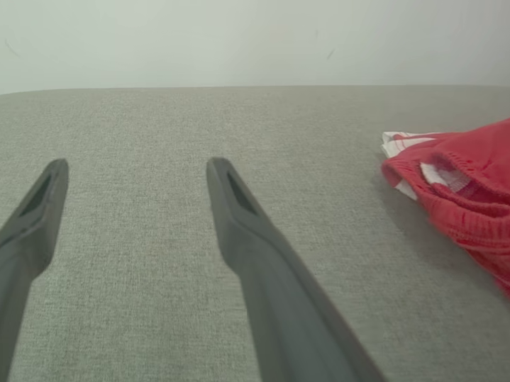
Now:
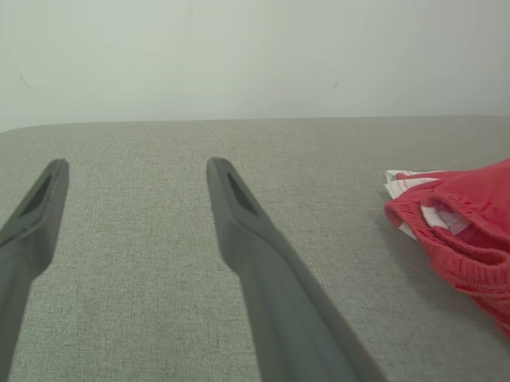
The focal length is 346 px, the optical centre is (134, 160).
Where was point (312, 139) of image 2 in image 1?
[307, 103]
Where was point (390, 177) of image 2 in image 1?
[387, 138]
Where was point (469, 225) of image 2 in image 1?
[470, 182]
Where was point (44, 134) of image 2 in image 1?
[29, 98]
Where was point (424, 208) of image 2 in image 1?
[424, 165]
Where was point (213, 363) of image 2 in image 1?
[202, 321]
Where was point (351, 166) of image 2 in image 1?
[347, 129]
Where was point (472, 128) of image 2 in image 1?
[469, 95]
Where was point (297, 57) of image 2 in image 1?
[293, 24]
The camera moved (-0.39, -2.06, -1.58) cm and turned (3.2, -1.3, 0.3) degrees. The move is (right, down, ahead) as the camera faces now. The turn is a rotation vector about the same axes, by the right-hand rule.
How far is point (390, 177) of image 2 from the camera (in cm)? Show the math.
Match in image 1: (387, 138)
Lens distortion: too large to triangulate
Depth by eye ≈ 33.3 cm
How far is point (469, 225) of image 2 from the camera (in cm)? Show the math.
Match in image 1: (470, 182)
Lens distortion: too large to triangulate
Depth by eye ≈ 23.3 cm
